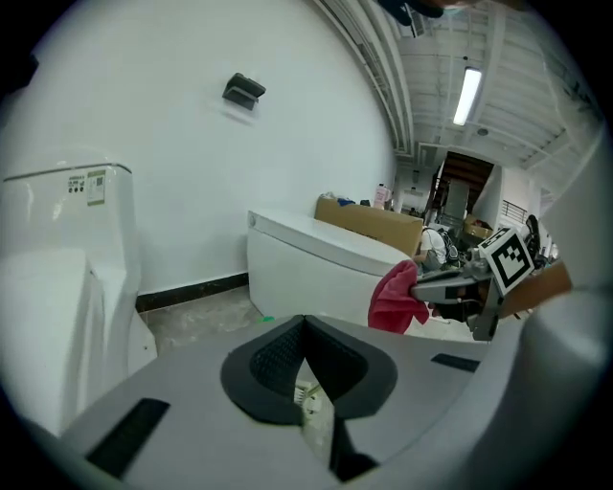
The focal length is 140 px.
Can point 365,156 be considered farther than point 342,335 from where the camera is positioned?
Yes

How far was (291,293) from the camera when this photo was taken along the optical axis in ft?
1.685

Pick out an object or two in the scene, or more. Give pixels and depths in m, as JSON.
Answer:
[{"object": "cloth", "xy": [392, 300], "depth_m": 0.218}]

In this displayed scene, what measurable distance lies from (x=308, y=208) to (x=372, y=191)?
5.615 feet

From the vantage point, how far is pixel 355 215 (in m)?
0.997

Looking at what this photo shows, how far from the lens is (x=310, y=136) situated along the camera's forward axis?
2.944 feet

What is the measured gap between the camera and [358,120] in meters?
1.296

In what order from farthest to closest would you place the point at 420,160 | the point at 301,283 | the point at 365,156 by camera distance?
1. the point at 420,160
2. the point at 365,156
3. the point at 301,283

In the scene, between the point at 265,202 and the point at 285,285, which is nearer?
the point at 285,285

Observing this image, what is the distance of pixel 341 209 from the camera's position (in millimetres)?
1062

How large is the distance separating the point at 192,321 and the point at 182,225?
16.80 inches

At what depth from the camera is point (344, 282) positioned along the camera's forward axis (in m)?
0.384

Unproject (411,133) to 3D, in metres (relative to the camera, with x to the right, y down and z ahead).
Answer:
(2.111, -2.261, 2.035)

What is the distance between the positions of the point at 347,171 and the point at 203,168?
54.28 inches

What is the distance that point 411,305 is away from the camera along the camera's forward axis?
0.670 ft

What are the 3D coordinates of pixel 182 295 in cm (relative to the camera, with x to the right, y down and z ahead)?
(-60.3, 23.8, 56.7)

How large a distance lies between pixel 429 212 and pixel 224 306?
5059 millimetres

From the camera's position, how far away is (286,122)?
715 mm
